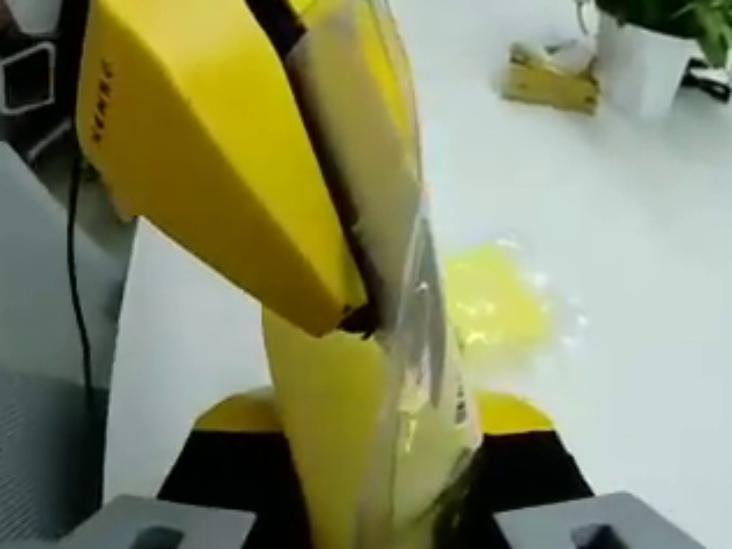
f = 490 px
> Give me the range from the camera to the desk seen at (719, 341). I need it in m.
0.335
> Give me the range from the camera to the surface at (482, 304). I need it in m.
0.328
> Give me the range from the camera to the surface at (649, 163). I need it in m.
0.509
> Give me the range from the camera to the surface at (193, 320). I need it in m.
0.371
